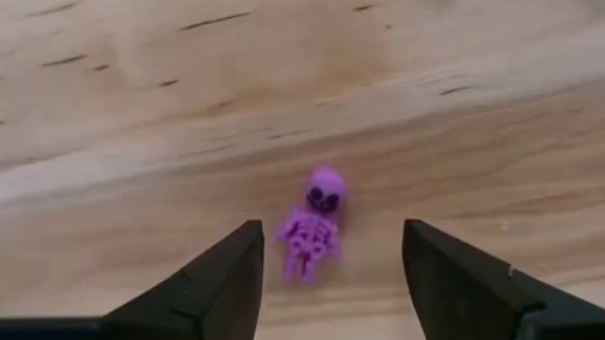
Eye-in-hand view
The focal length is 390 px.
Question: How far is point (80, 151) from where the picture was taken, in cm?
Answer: 12

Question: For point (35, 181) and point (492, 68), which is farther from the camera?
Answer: point (35, 181)

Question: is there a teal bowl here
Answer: No.

